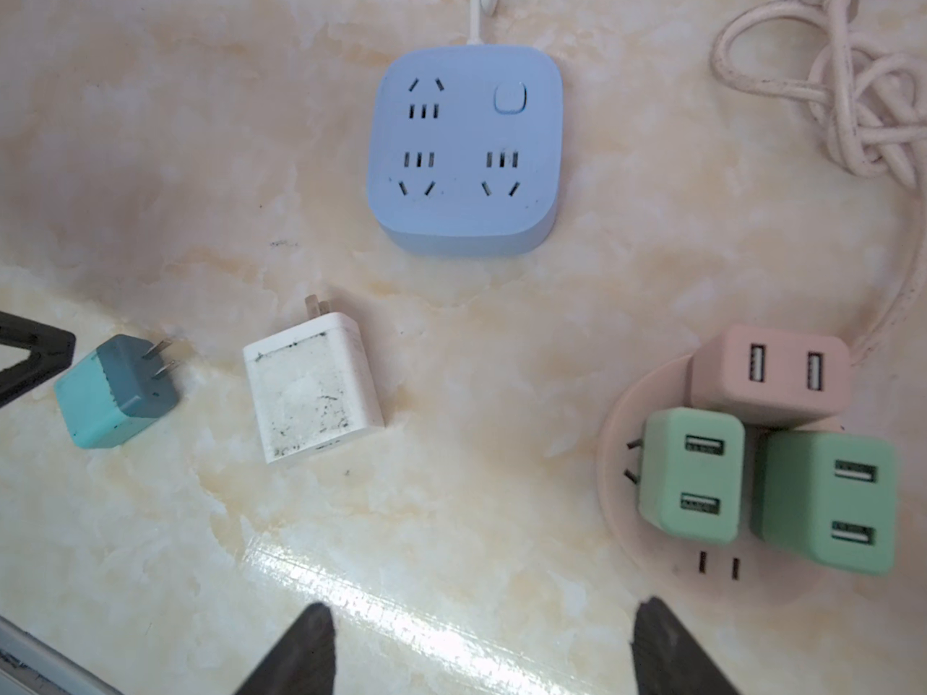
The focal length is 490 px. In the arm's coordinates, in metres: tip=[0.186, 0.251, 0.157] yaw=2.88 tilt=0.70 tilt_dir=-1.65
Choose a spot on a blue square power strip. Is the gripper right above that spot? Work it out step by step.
Blue square power strip: at (471, 103)
Going straight down, the gripper lands at: (525, 537)
Offset right in the picture ~ -0.023 m
Offset up in the picture ~ 0.198 m
Picture right, in the arm's axes = (cos(yaw), sin(yaw)) = (cos(2.88), sin(2.88)) = (-0.966, 0.259)
Picture up, in the arm's axes = (-sin(yaw), cos(yaw)) = (-0.259, -0.966)
Move = offset right * picture right + offset up * picture up = -0.023 * (-0.966, 0.259) + 0.198 * (-0.259, -0.966) = (-0.029, -0.197) m
Target = tip + move = (0.186, 0.251) + (-0.029, -0.197) = (0.157, 0.054) m
Length of the move = sqrt((-0.029)**2 + (-0.197)**2) = 0.199 m
Lined up (within 0.02 m)? 0.199 >= 0.02, so no
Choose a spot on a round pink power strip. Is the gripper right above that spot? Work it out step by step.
Round pink power strip: at (746, 573)
Going straight down, the gripper lands at: (525, 537)
Offset right in the picture ~ 0.090 m
Offset up in the picture ~ -0.008 m
Picture right, in the arm's axes = (cos(yaw), sin(yaw)) = (cos(2.88), sin(2.88)) = (-0.966, 0.259)
Picture up, in the arm's axes = (-sin(yaw), cos(yaw)) = (-0.259, -0.966)
Move = offset right * picture right + offset up * picture up = 0.090 * (-0.966, 0.259) + (-0.008) * (-0.259, -0.966) = (-0.085, 0.031) m
Target = tip + move = (0.186, 0.251) + (-0.085, 0.031) = (0.101, 0.282) m
Length of the move = sqrt((-0.085)**2 + 0.031**2) = 0.090 m
Lined up (within 0.02 m)? 0.090 >= 0.02, so no
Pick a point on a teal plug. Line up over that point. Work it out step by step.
Teal plug: at (115, 392)
Going straight down, the gripper lands at: (525, 537)
Offset right in the picture ~ -0.207 m
Offset up in the picture ~ 0.064 m
Picture right, in the arm's axes = (cos(yaw), sin(yaw)) = (cos(2.88), sin(2.88)) = (-0.966, 0.259)
Picture up, in the arm's axes = (-sin(yaw), cos(yaw)) = (-0.259, -0.966)
Move = offset right * picture right + offset up * picture up = -0.207 * (-0.966, 0.259) + 0.064 * (-0.259, -0.966) = (0.183, -0.115) m
Target = tip + move = (0.186, 0.251) + (0.183, -0.115) = (0.369, 0.136) m
Length of the move = sqrt(0.183**2 + (-0.115)**2) = 0.216 m
Already lined up (within 0.02 m)? 0.216 >= 0.02, so no
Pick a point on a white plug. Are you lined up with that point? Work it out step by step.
White plug: at (307, 368)
Going straight down, the gripper lands at: (525, 537)
Offset right in the picture ~ -0.101 m
Offset up in the picture ~ 0.073 m
Picture right, in the arm's axes = (cos(yaw), sin(yaw)) = (cos(2.88), sin(2.88)) = (-0.966, 0.259)
Picture up, in the arm's axes = (-sin(yaw), cos(yaw)) = (-0.259, -0.966)
Move = offset right * picture right + offset up * picture up = -0.101 * (-0.966, 0.259) + 0.073 * (-0.259, -0.966) = (0.079, -0.097) m
Target = tip + move = (0.186, 0.251) + (0.079, -0.097) = (0.265, 0.154) m
Length of the move = sqrt(0.079**2 + (-0.097)**2) = 0.125 m
Lined up (within 0.02 m)? 0.125 >= 0.02, so no
